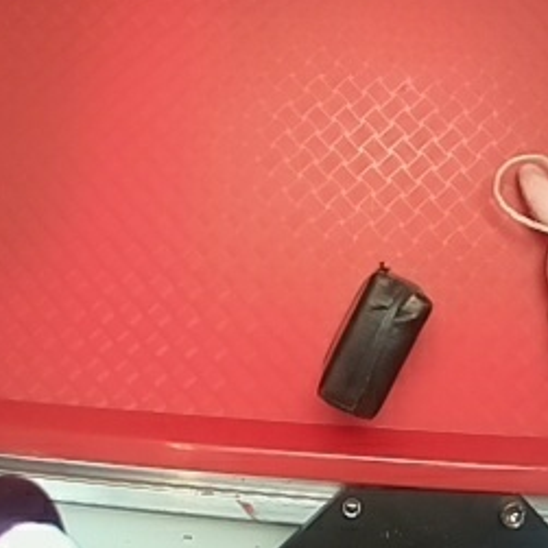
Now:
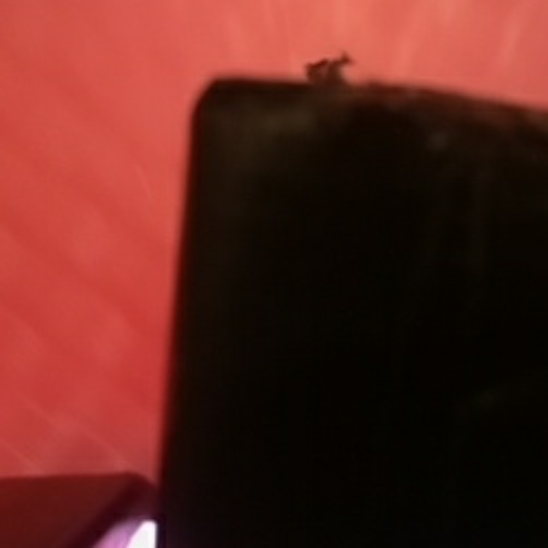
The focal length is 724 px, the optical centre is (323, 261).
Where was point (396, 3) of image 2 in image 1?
[381, 224]
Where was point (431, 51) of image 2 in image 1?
[387, 238]
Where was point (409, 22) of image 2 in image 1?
[383, 230]
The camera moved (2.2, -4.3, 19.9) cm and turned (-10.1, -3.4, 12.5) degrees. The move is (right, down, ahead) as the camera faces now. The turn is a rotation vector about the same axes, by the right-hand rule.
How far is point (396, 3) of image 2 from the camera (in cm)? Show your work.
Same point in image 1: (381, 224)
Lens distortion: small
Corrected for the turn = (381, 224) rotated by (10.1, 3.4, -12.5) degrees = (402, 77)
Shift in y = 77 - 3 = 74 px
Pixels from centre = 77 - 261 = -184 px
Depth = (focal length · move down - pixels from centre · move ahead) / shift = (724 · (-4.3) - (-184) · 19.9) / 74 = (-3113.2 - (-3661.6)) / 74 = 548.4 / 74 = 7.4 cm
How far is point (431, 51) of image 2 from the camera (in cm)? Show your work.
Same point in image 1: (387, 238)
Lens distortion: small
Corrected for the turn = (387, 238) rotated by (10.1, 3.4, -12.5) degrees = (411, 90)
Shift in y = 90 - 51 = 39 px
Pixels from centre = 90 - 261 = -171 px
Depth = (focal length · move down - pixels from centre · move ahead) / shift = (724 · (-4.3) - (-171) · 19.9) / 39 = (-3113.2 - (-3402.9)) / 39 = 289.7 / 39 = 7.4 cm
